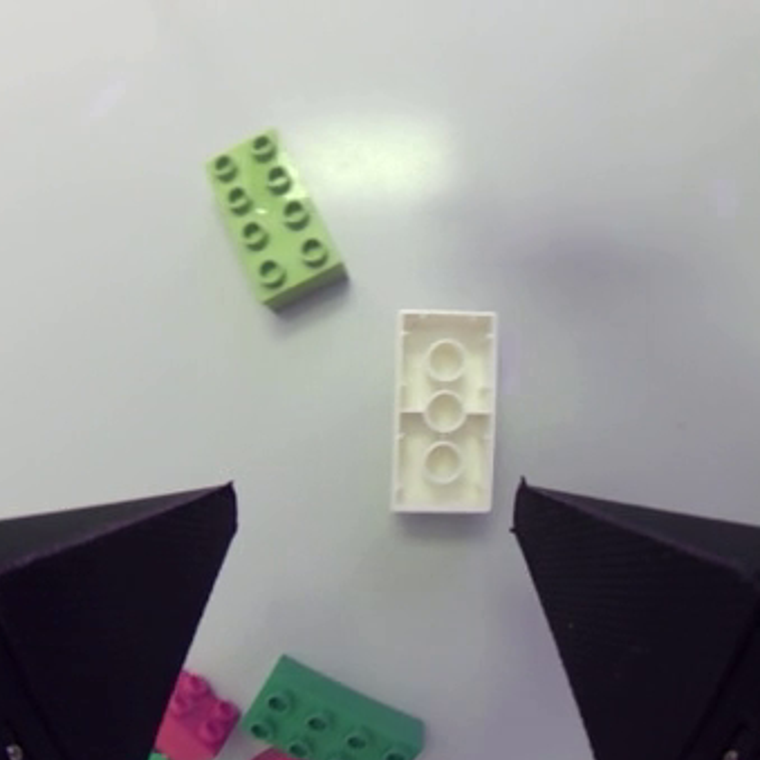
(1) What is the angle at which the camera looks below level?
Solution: Around 85 degrees.
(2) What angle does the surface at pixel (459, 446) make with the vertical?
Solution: Around 83 degrees.
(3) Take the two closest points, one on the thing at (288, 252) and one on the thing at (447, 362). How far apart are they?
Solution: Around 2.5 centimetres.
